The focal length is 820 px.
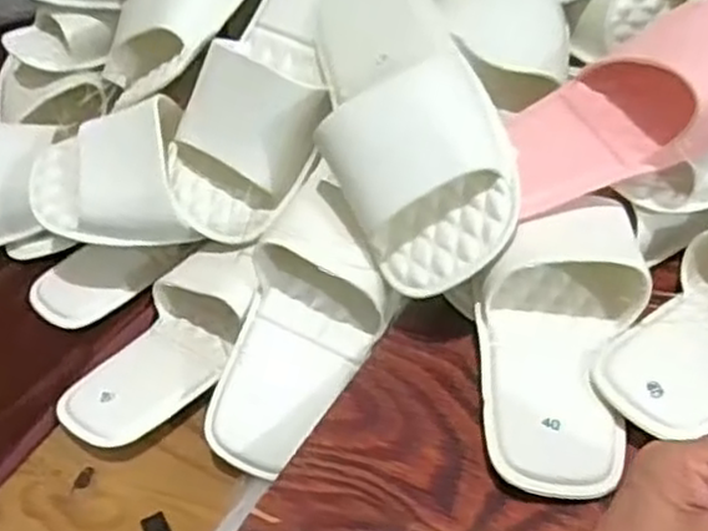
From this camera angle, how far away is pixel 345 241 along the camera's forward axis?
0.531 m

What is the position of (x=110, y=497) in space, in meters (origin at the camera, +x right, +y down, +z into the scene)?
(-0.160, 0.153, 0.526)

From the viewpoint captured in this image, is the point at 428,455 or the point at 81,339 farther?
the point at 81,339

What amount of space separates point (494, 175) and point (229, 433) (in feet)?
0.746

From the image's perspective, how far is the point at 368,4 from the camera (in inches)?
22.92

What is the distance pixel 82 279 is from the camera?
2.143 feet

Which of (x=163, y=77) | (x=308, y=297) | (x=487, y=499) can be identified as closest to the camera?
(x=487, y=499)

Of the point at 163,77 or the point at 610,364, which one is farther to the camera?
the point at 163,77

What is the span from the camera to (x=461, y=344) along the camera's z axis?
0.521 m

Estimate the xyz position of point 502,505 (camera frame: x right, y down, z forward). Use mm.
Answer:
(82, 132, 437)

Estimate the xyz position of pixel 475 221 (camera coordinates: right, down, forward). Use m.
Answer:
(0.073, -0.025, 0.496)

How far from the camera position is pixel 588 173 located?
514 millimetres

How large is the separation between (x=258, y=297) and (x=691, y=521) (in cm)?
31.7

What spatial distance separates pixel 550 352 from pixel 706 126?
156 millimetres

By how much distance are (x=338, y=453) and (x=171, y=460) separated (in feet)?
0.434

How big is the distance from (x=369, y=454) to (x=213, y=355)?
0.161 m

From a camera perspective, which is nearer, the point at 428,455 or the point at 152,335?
the point at 428,455

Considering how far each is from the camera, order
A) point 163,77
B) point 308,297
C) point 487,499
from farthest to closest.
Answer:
1. point 163,77
2. point 308,297
3. point 487,499

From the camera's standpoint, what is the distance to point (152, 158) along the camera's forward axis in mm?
596

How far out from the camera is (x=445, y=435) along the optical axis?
1.549 ft

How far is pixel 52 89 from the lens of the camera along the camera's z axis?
76.5cm

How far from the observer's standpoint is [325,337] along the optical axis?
0.542 metres

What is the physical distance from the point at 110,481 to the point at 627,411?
331 mm
